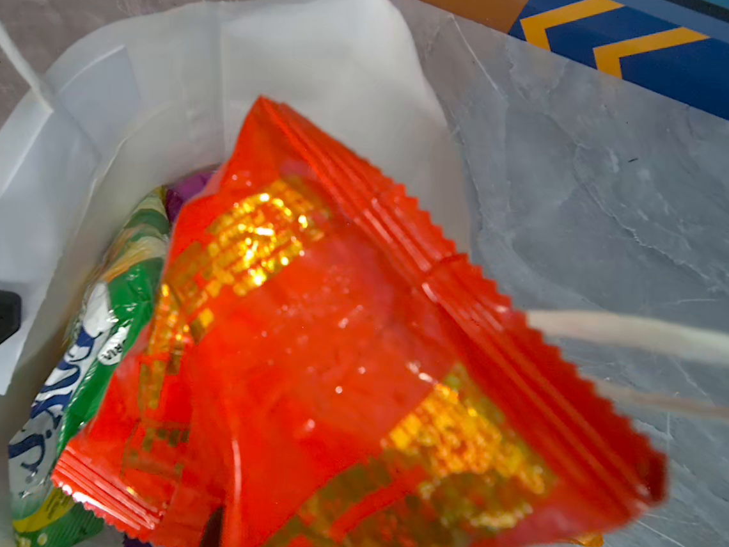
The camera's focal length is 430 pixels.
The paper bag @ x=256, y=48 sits 17.0 cm from the camera.
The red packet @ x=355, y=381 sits 6.7 cm from the camera.
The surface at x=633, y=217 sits 51.2 cm from the camera.
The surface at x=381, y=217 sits 7.3 cm from the camera.
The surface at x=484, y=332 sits 7.1 cm from the camera.
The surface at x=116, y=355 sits 13.9 cm from the camera.
